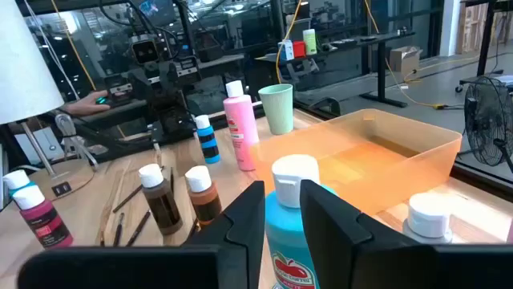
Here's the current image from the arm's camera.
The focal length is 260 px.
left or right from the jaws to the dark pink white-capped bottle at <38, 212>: Left.
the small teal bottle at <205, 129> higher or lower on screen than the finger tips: Higher.
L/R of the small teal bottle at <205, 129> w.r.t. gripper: Left.
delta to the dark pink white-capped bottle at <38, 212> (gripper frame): Left 12.3 in, down 6.0 in, forward 7.7 in.
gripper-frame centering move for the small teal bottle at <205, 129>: Left 4.9 in, down 3.9 in.
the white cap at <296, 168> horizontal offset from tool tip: Right 0.4 in.
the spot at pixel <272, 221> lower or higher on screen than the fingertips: Lower.
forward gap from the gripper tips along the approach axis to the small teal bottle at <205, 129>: 15.9 in.
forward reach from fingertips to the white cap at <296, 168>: 1.5 in.
